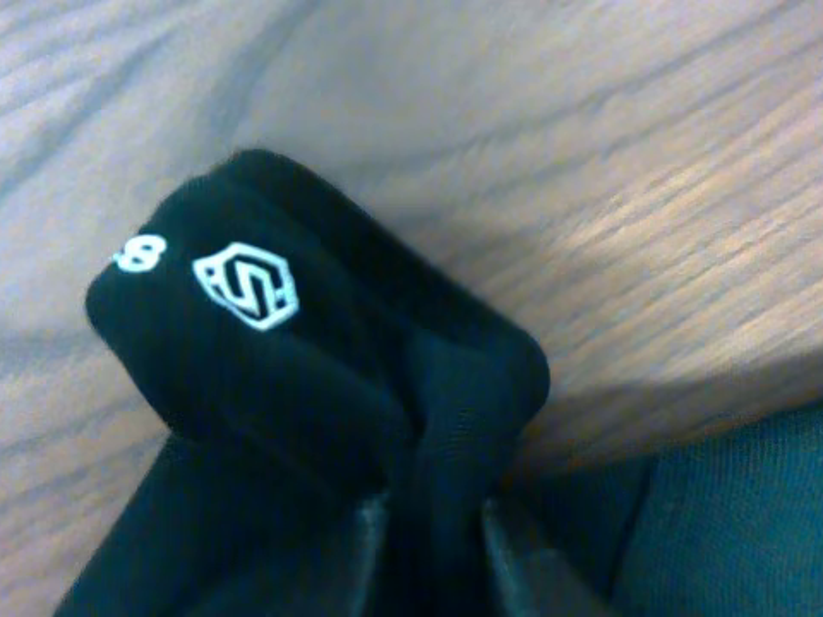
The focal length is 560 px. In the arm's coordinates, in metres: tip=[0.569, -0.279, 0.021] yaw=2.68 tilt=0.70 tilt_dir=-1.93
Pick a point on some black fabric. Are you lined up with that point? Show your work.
Black fabric: at (333, 412)
Where the gripper would land, going straight down: (438, 495)
Error right in the image ≈ -0.021 m
Error up in the image ≈ 0.016 m
Image right, in the arm's axes = (cos(yaw), sin(yaw)) = (cos(2.68), sin(2.68)) = (-0.895, 0.445)
Image up, in the arm's axes = (-sin(yaw), cos(yaw)) = (-0.445, -0.895)
Move = error right · image right + error up · image up = -0.021 · (-0.895, 0.445) + 0.016 · (-0.445, -0.895) = (0.012, -0.024) m
Target = tip + move = (0.569, -0.279) + (0.012, -0.024) = (0.581, -0.303) m
Distance to move = √(0.012² + (-0.024)²) = 0.027 m
Lined up (within 0.02 m)? 0.027 ≥ 0.02, so no
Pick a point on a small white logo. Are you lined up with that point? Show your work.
Small white logo: at (139, 256)
Where the gripper would land, going straight down: (438, 495)
Error right in the image ≈ -0.063 m
Error up in the image ≈ 0.049 m
Image right, in the arm's axes = (cos(yaw), sin(yaw)) = (cos(2.68), sin(2.68)) = (-0.895, 0.445)
Image up, in the arm's axes = (-sin(yaw), cos(yaw)) = (-0.445, -0.895)
Move = error right · image right + error up · image up = -0.063 · (-0.895, 0.445) + 0.049 · (-0.445, -0.895) = (0.035, -0.072) m
Target = tip + move = (0.569, -0.279) + (0.035, -0.072) = (0.604, -0.351) m
Distance to move = √(0.035² + (-0.072)²) = 0.080 m
Lined up (within 0.02 m)? 0.080 ≥ 0.02, so no
